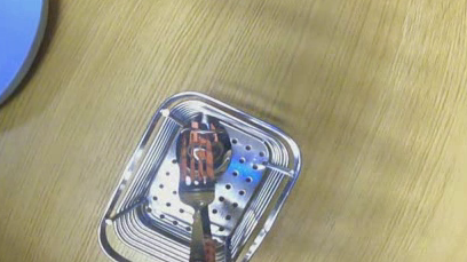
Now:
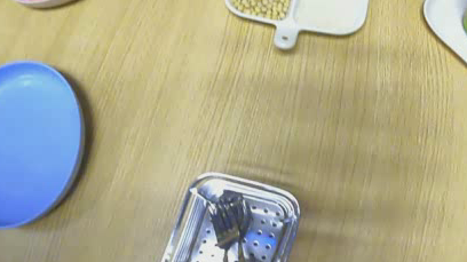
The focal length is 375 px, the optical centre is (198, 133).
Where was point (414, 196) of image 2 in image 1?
[418, 164]
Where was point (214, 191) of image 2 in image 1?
[190, 113]
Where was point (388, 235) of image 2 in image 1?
[380, 202]
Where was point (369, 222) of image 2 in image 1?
[362, 183]
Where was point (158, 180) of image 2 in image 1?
[125, 87]
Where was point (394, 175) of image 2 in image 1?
[400, 134]
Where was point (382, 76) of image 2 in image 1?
[412, 19]
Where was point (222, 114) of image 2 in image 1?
[215, 24]
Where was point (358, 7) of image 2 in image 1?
out of view
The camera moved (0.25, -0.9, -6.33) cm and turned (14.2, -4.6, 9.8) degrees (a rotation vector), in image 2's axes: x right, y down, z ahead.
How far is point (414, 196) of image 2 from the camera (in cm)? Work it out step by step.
Same point in image 1: (418, 164)
Lens distortion: too large to triangulate
Estimated depth: about 29.5 cm
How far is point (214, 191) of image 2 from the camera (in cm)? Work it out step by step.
Same point in image 1: (190, 113)
Lens distortion: too large to triangulate
Estimated depth: about 30.3 cm
